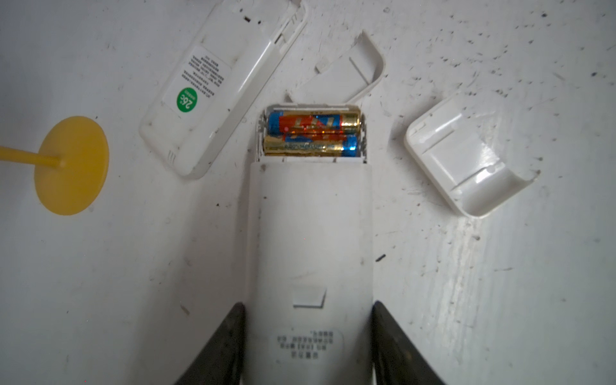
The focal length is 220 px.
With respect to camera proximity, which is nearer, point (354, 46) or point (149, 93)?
point (354, 46)

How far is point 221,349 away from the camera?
6.8cm

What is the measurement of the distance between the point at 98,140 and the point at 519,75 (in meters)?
0.280

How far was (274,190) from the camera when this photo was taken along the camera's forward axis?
0.299ft

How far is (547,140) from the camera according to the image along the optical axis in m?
0.109

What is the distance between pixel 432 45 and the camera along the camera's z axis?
4.88 inches

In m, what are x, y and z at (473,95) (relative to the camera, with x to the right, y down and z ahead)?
(0.091, -0.047, 0.117)

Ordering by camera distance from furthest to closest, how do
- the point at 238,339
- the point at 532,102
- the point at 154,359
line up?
the point at 154,359
the point at 532,102
the point at 238,339

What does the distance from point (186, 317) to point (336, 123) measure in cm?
14.7

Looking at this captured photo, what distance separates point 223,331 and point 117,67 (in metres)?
0.208

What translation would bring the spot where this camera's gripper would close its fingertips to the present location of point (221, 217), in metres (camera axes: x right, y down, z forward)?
(-0.055, -0.032, 0.048)

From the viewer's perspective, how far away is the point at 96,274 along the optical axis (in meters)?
0.159

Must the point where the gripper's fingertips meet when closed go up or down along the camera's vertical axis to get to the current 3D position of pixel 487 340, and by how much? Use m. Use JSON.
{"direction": "down", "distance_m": 0.020}

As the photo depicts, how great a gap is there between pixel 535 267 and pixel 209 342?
0.148 meters

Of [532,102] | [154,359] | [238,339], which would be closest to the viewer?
[238,339]

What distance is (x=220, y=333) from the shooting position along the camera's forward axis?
7.4cm

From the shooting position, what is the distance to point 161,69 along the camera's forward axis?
0.163 metres

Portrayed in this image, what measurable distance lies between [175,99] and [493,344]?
0.709ft

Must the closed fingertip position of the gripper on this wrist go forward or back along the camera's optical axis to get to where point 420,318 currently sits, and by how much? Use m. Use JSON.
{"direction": "forward", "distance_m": 0.019}

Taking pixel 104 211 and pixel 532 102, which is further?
pixel 104 211

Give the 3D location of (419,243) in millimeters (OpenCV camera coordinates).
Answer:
(61, 28, 116)

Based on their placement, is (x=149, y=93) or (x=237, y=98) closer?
(x=237, y=98)

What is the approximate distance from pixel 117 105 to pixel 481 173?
0.251 metres

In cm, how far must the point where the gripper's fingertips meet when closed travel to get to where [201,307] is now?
8.3

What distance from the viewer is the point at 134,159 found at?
0.528 ft

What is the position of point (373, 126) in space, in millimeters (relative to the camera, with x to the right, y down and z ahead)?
(39, -33, 127)

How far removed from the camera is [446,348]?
110 millimetres
